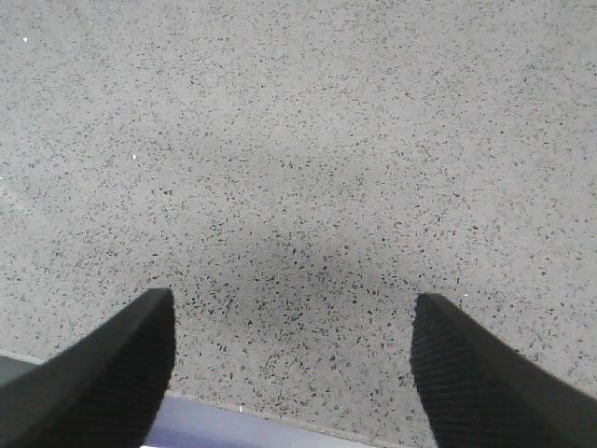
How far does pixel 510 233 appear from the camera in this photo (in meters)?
0.282

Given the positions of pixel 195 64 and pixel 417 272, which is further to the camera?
pixel 195 64

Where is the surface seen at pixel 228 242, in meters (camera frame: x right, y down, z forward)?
(-0.042, 0.018, 0.288)

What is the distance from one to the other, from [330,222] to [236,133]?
9.4cm

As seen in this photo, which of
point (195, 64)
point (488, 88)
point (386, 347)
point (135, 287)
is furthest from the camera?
point (195, 64)

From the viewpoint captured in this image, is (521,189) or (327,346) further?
(521,189)

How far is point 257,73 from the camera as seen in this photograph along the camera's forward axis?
1.126ft

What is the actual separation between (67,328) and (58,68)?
0.202 metres

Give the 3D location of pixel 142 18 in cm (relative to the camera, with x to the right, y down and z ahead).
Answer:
(-12.3, -15.7, 37.3)

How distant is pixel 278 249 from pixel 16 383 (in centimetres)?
21.6

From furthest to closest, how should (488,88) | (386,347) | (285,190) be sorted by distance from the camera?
(488,88) → (285,190) → (386,347)

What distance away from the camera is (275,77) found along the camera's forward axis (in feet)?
1.118

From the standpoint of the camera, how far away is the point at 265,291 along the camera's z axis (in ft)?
0.899

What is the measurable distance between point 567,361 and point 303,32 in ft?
0.927

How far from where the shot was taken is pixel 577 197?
29.0 centimetres

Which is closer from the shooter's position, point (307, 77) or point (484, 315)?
point (484, 315)

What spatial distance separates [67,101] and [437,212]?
0.274m

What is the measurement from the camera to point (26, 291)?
0.282 meters

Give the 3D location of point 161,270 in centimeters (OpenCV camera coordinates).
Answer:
(-8.2, 3.5, 28.3)

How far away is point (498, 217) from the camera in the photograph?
28.6cm

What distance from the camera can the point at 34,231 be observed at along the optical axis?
0.978 ft

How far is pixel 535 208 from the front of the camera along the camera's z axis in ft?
0.946

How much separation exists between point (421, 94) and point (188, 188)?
175 millimetres
